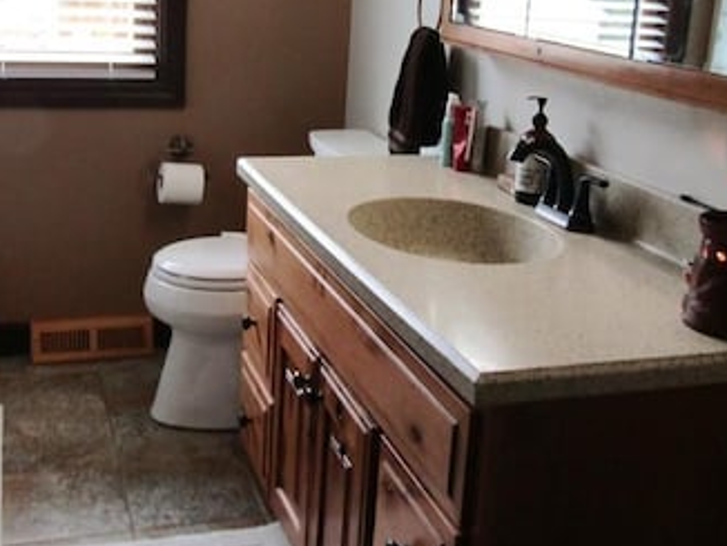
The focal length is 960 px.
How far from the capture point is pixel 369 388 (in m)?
1.58

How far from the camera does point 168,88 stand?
308 cm

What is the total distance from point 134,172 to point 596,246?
1.84 metres

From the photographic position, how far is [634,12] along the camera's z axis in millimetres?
1657

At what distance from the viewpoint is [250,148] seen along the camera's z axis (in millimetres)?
3241

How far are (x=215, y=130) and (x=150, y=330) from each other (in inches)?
28.2

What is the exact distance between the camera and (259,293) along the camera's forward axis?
2.24m

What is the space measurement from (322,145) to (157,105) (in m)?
0.62

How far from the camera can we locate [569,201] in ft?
6.13

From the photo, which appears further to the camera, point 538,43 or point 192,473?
point 192,473

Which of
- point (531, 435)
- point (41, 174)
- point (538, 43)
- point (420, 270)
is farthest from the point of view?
point (41, 174)

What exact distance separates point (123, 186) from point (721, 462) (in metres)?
2.25

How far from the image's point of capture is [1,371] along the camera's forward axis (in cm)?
308

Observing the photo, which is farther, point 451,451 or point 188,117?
point 188,117

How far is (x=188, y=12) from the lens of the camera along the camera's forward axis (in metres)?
3.03

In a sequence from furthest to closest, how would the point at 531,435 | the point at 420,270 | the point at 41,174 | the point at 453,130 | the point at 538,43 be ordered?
1. the point at 41,174
2. the point at 453,130
3. the point at 538,43
4. the point at 420,270
5. the point at 531,435

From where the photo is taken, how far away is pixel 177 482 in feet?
8.21

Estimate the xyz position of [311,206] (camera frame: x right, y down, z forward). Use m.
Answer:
(-0.10, -0.13, 1.88)

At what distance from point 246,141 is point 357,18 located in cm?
56

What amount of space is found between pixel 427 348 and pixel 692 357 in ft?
1.13

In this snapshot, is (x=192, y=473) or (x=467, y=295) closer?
(x=467, y=295)

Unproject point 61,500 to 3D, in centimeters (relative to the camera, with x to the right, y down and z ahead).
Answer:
(-74, 55, 240)

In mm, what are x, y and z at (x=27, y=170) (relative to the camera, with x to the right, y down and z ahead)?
(-1078, -328, 3017)
